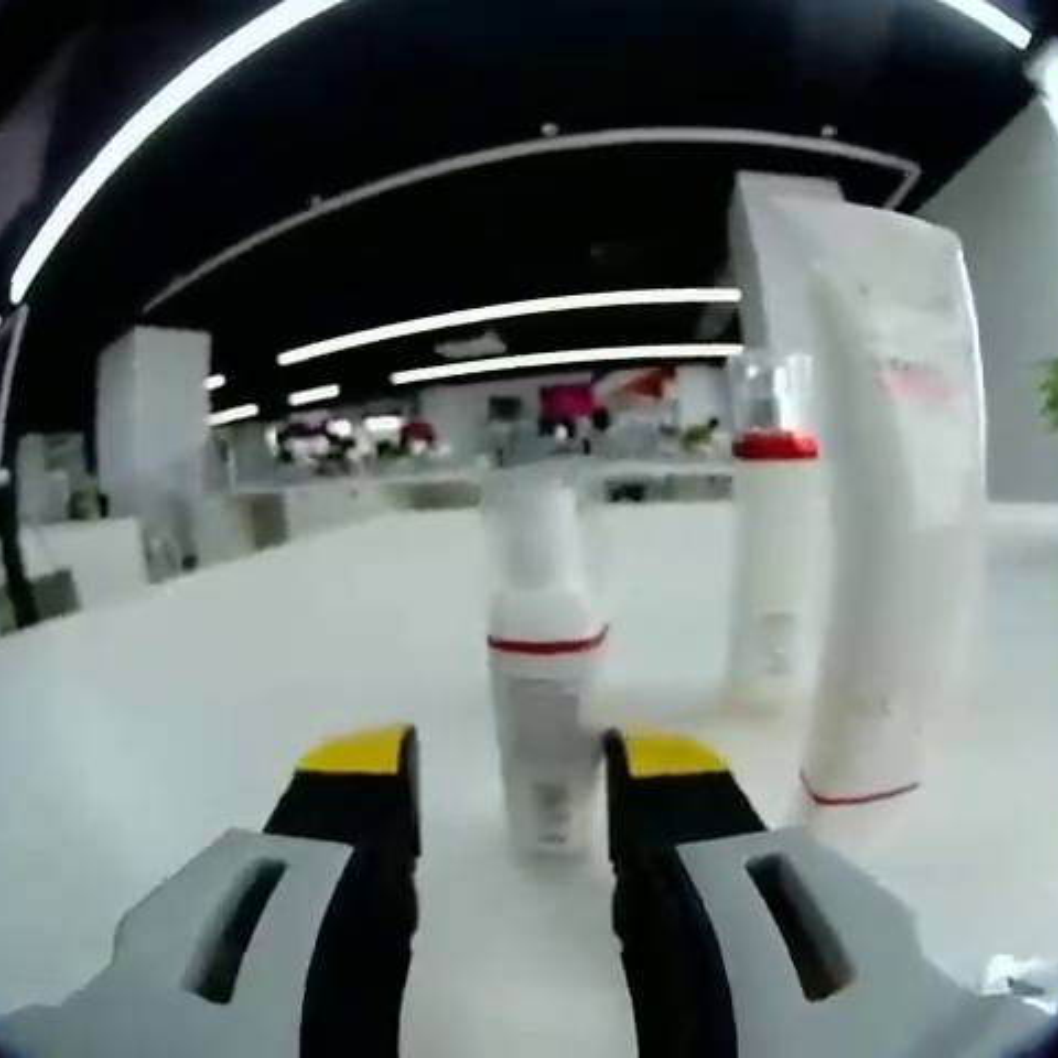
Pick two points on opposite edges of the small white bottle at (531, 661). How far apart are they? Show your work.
Actual span ~ 2.7 cm
Edges: (488, 663), (598, 660)
Apparent span = sqrt((598 - 488)**2 + (663 - 660)**2) = 110 px
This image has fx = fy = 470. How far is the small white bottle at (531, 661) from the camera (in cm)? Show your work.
Depth = focal length * actual span / apparent span = 470 * 2.7 / 110 = 11.5 cm
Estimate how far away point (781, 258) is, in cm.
199.5
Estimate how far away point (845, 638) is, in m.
0.090
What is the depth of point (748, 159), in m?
1.869
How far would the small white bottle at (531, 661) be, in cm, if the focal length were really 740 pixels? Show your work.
Depth = focal length * actual span / apparent span = 740 * 2.7 / 110 = 18.2 cm
